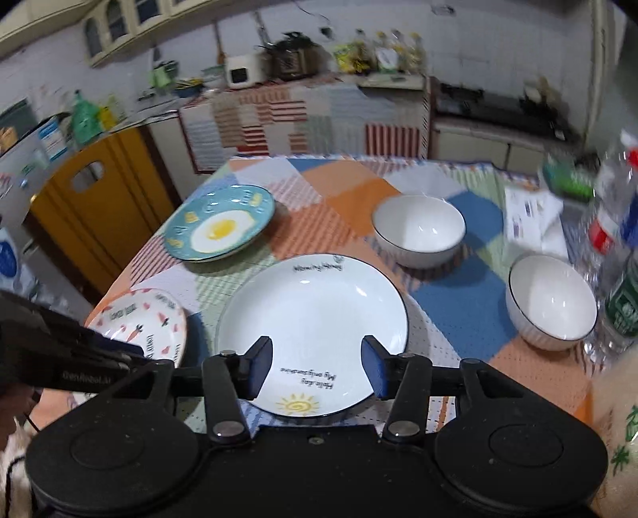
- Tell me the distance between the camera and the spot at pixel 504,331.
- 11.3 in
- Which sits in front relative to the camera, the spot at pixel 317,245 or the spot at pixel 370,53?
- the spot at pixel 317,245
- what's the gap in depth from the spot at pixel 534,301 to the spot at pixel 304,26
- 37.0 in
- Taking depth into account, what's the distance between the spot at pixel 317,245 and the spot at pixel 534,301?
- 12.2 in
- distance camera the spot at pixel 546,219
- 11.9 in
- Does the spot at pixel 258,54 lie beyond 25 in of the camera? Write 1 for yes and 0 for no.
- 1
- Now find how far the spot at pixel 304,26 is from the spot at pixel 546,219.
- 65.2 in
